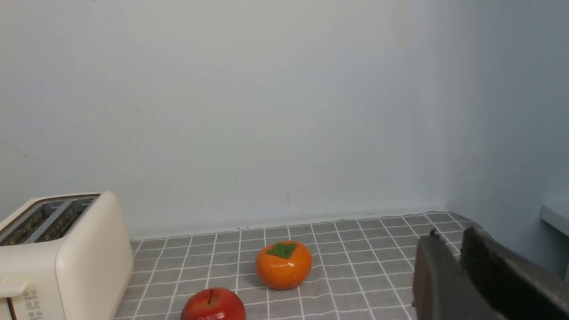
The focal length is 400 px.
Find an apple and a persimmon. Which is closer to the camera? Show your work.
Apple: at (213, 305), depth ≈ 49.2 cm
Persimmon: at (284, 264), depth ≈ 59.2 cm
Depths: 49.2 < 59.2
Answer: apple
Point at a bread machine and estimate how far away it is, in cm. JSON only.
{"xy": [62, 253], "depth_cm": 43.5}
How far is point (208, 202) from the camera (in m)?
0.80
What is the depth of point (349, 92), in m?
0.75
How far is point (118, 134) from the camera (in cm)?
73.9
